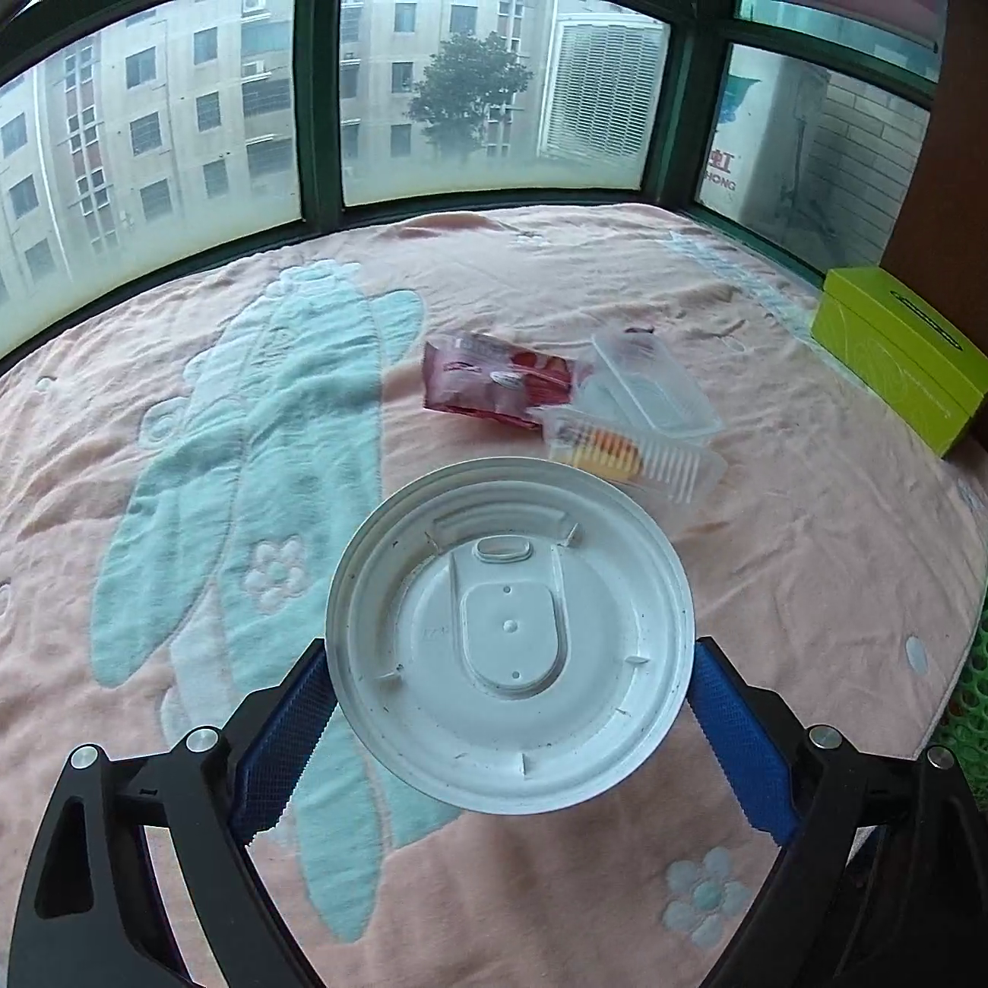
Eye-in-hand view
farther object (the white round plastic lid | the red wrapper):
red wrapper
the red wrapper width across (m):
0.091
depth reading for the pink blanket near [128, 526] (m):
0.208
